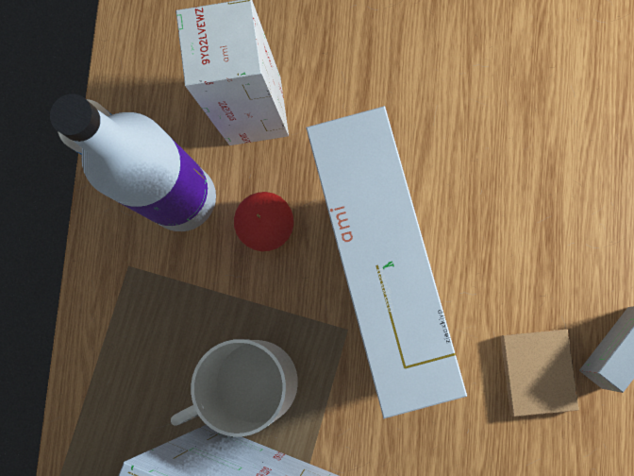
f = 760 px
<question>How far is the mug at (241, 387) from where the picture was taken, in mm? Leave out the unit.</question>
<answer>798</answer>
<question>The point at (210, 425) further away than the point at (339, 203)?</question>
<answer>Yes.</answer>
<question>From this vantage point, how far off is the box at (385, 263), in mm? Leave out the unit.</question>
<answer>505</answer>
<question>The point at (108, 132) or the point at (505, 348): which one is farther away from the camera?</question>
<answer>point at (505, 348)</answer>
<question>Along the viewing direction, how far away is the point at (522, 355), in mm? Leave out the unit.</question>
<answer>763</answer>
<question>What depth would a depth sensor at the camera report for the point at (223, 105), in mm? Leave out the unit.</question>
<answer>709</answer>
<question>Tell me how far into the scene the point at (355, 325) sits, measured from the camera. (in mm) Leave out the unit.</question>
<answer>801</answer>
